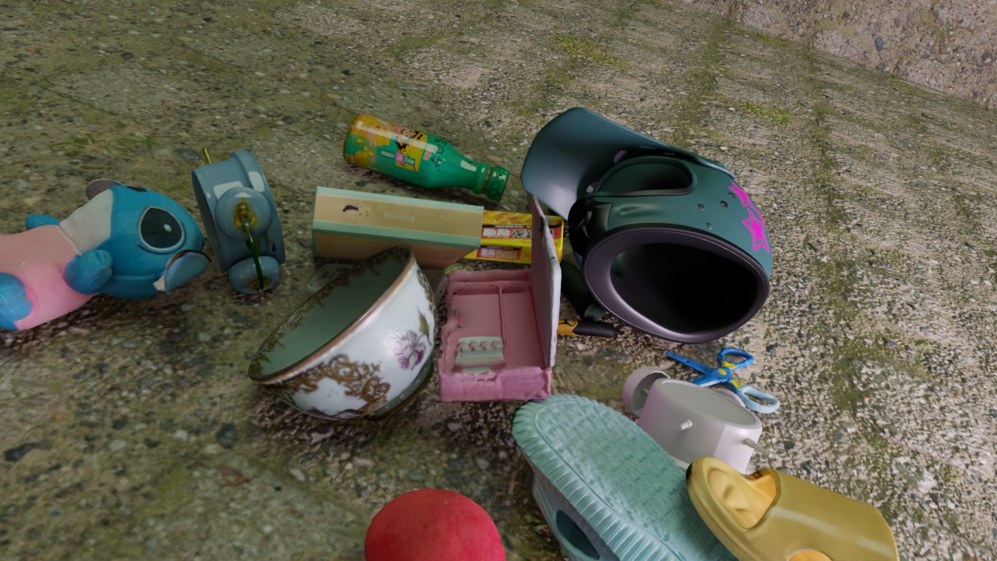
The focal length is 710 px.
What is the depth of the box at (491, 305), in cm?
63.7
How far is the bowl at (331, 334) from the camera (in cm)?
58.0
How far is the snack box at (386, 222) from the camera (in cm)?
68.4
